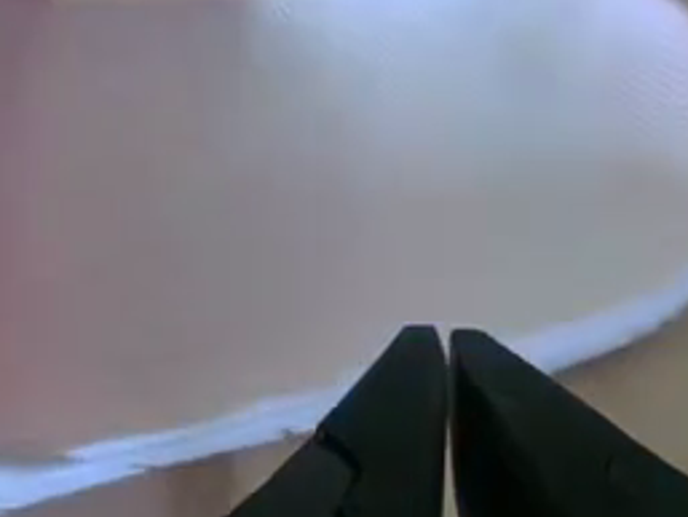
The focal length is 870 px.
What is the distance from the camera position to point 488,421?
81 mm

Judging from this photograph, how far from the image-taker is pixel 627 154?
6.21 inches

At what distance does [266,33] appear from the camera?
0.541ft

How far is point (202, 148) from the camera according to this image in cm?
16.1

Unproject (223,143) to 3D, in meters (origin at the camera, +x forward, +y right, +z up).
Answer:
(0.161, -0.022, 0.021)

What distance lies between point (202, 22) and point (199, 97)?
0.015 m

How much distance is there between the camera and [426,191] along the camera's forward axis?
15.9 cm

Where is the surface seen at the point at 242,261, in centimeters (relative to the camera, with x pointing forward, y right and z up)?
(15.6, -1.8, 0.0)

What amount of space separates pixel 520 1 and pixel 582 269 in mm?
53

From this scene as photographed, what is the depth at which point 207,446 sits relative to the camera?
0.142m

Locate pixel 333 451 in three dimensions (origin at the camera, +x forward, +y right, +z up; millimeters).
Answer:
(72, -1, -16)

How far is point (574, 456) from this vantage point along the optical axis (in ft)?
0.234

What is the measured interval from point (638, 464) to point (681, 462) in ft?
0.313

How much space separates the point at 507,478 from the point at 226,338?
83 mm

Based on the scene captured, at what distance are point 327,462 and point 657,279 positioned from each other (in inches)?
3.91

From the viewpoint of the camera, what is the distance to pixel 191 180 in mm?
159

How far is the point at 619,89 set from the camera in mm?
159

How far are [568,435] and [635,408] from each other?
0.092 m
